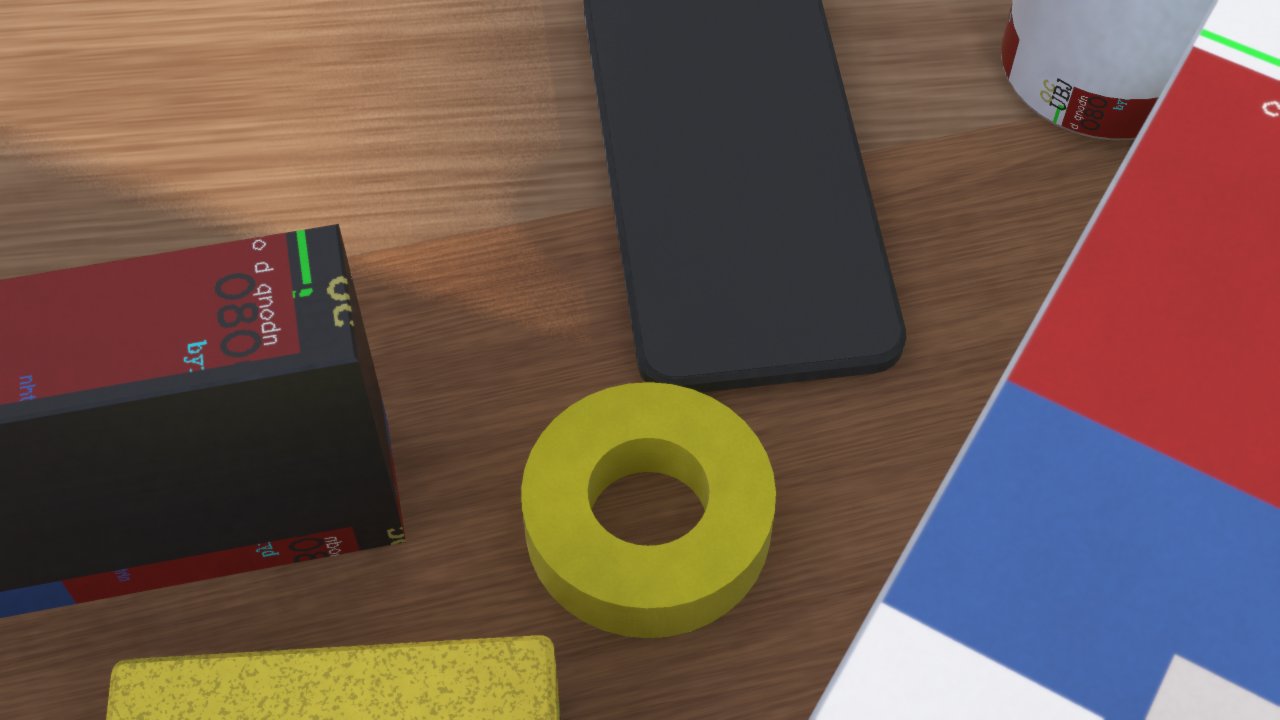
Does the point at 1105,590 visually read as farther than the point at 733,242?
No

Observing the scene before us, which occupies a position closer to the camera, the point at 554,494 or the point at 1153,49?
the point at 554,494

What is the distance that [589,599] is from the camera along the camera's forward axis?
1.411 feet

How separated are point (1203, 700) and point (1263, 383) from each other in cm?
4.8

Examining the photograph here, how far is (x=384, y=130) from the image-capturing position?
0.535 m

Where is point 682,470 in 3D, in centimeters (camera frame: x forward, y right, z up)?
(46.1, 1.2, -3.0)

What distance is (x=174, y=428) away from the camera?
38.6 centimetres

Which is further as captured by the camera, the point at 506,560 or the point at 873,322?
the point at 873,322

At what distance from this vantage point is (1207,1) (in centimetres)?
47.8

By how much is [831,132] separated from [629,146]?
0.206 feet

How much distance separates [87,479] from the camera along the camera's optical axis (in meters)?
0.396

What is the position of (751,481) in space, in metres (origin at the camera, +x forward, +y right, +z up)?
(0.445, 0.029, -0.032)

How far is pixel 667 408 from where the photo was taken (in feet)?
1.499

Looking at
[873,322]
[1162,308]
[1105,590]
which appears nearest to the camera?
[1105,590]

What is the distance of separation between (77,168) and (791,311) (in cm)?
22.7

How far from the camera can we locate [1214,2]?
0.265 meters

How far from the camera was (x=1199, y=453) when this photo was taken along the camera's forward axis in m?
0.221

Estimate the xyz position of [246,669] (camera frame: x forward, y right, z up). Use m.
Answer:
(0.397, -0.092, -0.073)

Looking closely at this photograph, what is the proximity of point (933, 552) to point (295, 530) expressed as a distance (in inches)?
10.15

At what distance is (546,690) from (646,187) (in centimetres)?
17.6

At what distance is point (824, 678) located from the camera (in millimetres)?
436

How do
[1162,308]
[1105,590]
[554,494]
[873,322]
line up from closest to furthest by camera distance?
[1105,590] → [1162,308] → [554,494] → [873,322]

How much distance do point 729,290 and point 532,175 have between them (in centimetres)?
7.8
